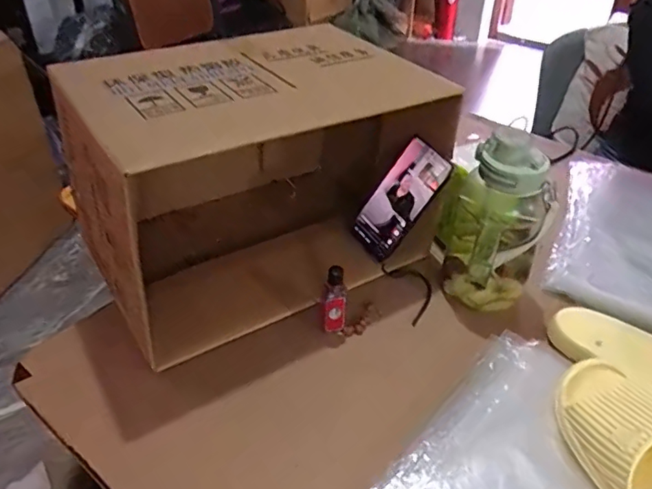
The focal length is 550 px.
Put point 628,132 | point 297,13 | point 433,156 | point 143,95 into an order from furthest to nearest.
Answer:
point 297,13 > point 628,132 > point 433,156 > point 143,95

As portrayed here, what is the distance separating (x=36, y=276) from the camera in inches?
69.00

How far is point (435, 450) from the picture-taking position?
516 mm

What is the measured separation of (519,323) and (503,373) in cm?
10.7

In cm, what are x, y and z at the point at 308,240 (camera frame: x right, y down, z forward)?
(-2.4, -0.5, 76.1)

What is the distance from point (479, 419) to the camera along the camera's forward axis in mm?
544

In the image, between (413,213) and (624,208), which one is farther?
(624,208)

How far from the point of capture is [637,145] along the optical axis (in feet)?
3.872

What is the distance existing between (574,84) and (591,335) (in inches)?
37.46

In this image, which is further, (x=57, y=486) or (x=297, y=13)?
(x=297, y=13)

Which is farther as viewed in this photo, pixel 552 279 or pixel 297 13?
pixel 297 13

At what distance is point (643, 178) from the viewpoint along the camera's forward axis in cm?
92.6

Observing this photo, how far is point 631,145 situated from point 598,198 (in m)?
0.437

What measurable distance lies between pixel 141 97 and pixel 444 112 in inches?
12.94

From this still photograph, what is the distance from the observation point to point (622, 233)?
777 mm

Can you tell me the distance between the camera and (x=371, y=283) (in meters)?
0.709

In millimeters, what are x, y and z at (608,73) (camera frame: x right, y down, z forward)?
(671, -406, 1315)

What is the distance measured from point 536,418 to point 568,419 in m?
0.030

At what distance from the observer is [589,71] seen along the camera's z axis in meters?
1.349

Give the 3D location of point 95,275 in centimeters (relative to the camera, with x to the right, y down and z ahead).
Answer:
(-75.9, 10.1, 182.4)

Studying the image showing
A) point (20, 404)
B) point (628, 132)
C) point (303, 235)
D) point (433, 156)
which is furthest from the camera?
point (20, 404)

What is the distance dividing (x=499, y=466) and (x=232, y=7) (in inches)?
97.63

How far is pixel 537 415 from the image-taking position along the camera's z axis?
0.540 metres
